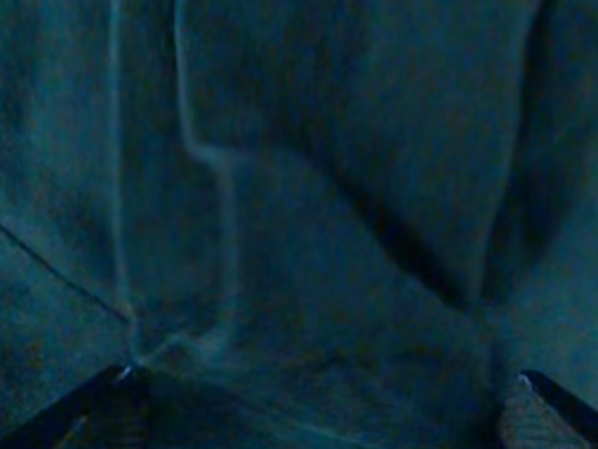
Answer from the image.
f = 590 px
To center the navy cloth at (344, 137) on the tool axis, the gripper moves 0.4 cm to the right and 3.5 cm up.
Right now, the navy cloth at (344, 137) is 4.5 cm from the gripper tips.
